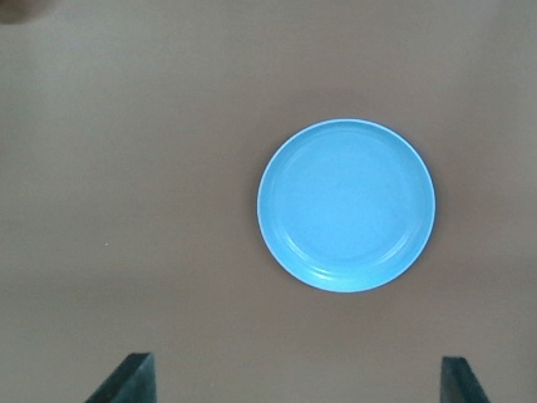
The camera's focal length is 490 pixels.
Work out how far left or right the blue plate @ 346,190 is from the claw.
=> Roughly 2.9 centimetres right for the blue plate @ 346,190.
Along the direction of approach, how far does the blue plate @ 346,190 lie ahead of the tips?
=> Approx. 39.5 centimetres.
